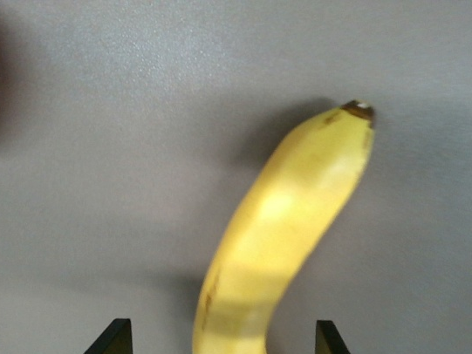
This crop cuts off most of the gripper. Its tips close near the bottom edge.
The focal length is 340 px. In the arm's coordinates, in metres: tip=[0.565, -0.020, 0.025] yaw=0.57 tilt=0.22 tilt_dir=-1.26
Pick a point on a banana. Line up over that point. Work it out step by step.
Banana: pixel (310, 176)
Going straight down, the gripper lands at: (223, 340)
Error right in the image ≈ 0.039 m
Error up in the image ≈ 0.081 m
Image right, in the arm's axes = (cos(yaw), sin(yaw)) = (cos(0.57), sin(0.57)) = (0.842, 0.540)
Image up, in the arm's axes = (-sin(yaw), cos(yaw)) = (-0.540, 0.842)
Move = error right × image right + error up × image up = 0.039 × (0.842, 0.540) + 0.081 × (-0.540, 0.842) = (-0.011, 0.089) m
New position = tip + move = (0.565, -0.020) + (-0.011, 0.089) = (0.554, 0.069) m
Length of the move = √((-0.011)² + 0.089²) = 0.090 m
Lined up to begin with (within 0.02 m)? 0.090 ≥ 0.02, so no
